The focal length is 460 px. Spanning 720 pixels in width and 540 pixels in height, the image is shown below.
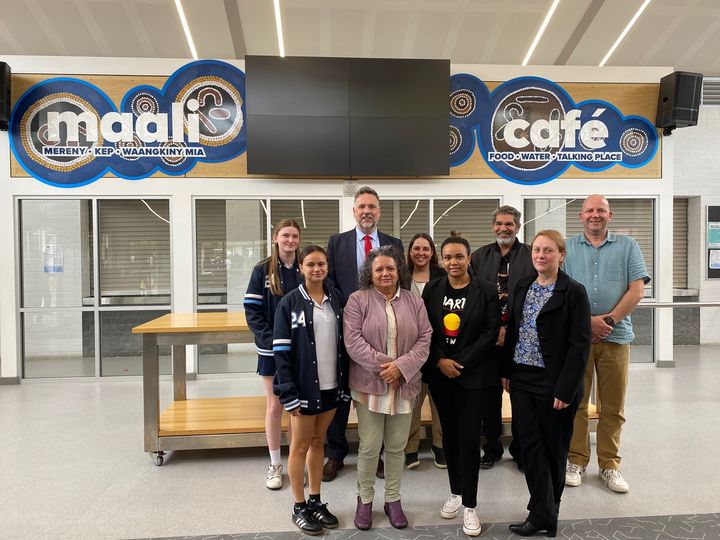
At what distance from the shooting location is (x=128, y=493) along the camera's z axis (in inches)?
114

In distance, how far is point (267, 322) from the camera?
2.90 meters

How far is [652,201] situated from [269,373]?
19.1 ft

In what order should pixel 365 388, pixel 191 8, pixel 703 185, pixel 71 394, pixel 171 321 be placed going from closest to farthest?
pixel 365 388 < pixel 171 321 < pixel 71 394 < pixel 191 8 < pixel 703 185

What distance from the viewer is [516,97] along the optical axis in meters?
5.89

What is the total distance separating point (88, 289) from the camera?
578 centimetres

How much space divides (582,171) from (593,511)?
181 inches

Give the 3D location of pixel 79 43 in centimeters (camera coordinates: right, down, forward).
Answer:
(-409, -330, 664)

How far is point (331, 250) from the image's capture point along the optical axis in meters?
3.16

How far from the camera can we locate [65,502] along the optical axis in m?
2.78

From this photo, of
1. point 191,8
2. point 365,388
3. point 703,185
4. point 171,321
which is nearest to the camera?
point 365,388

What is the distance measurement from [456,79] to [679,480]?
483cm

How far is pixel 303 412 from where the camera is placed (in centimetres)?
234

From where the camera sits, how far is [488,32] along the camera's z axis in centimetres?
672

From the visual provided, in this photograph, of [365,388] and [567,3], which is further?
[567,3]

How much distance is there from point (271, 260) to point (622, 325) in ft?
7.31

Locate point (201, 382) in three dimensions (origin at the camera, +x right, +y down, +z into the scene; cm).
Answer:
(-197, 139, 566)

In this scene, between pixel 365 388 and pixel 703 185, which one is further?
pixel 703 185

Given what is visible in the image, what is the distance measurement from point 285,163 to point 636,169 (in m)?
4.59

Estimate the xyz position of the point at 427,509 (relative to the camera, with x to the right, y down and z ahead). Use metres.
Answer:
(0.39, 1.39, 2.64)

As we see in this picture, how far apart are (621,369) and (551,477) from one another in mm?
945

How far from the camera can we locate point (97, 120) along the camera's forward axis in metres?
5.55

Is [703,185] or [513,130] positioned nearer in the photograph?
[513,130]
